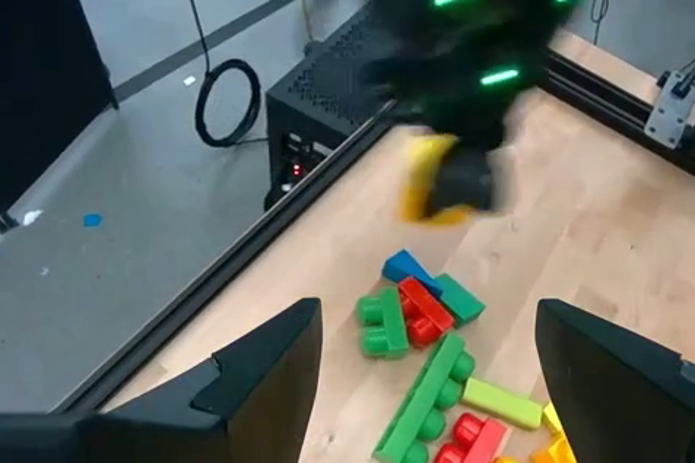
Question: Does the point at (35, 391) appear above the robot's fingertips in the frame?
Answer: No.

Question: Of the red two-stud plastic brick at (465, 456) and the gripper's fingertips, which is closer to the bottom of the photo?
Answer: The red two-stud plastic brick at (465, 456).

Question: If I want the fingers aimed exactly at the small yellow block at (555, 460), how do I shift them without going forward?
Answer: 0.133 m right and 0.259 m down.

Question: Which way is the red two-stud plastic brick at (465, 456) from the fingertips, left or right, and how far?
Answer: 0.053 m right.

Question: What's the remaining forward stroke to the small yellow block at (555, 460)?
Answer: About 0.223 m.

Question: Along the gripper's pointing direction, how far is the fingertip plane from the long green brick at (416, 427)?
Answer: About 0.226 m.

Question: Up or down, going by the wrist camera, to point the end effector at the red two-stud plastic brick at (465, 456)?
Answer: Down.

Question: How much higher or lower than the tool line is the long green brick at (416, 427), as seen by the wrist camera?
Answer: 0.226 m down.

